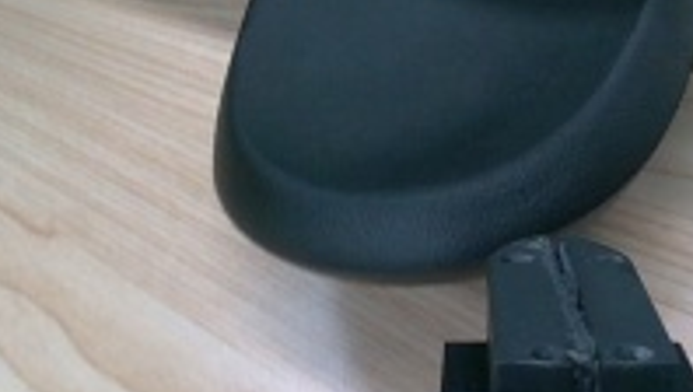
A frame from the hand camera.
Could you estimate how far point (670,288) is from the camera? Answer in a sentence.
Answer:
In camera coordinates, point (670,288) has a depth of 136 mm.
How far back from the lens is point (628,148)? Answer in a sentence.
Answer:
From the viewpoint of this photo, point (628,148) is 98 mm away.
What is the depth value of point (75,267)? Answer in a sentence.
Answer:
The estimated depth of point (75,267) from the camera is 199 mm.
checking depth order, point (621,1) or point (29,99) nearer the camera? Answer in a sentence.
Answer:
Out of point (621,1) and point (29,99), closest to the camera is point (621,1).
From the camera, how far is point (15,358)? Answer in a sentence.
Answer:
Point (15,358) is at a depth of 187 mm.
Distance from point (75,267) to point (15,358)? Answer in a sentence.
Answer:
Point (75,267) lies at a distance from point (15,358) of about 25 mm.
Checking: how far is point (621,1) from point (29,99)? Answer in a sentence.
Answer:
The distance separating point (621,1) and point (29,99) is roughly 188 mm.
